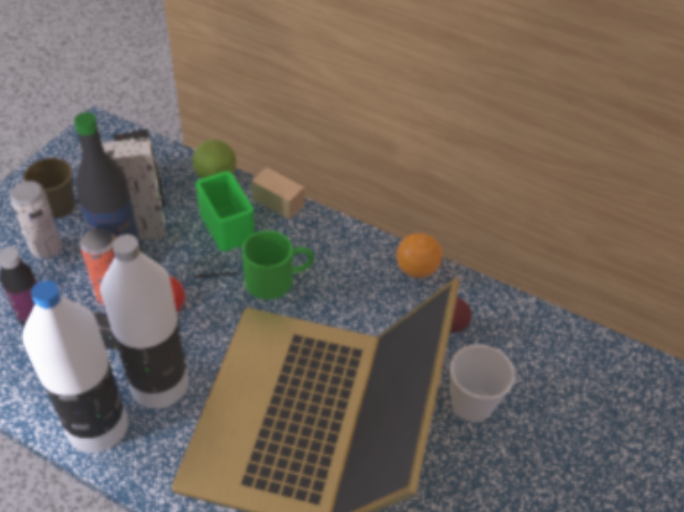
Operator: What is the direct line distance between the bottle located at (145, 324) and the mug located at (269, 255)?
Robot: 36.1 centimetres.
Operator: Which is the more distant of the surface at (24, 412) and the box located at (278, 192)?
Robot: The box located at (278, 192).
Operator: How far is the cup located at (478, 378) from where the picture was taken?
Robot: 121.2 centimetres.
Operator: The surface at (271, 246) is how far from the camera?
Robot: 133.6 centimetres.
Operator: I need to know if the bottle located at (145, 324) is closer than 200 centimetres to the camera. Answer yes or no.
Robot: Yes.
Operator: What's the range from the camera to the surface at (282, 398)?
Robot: 118.3 centimetres.
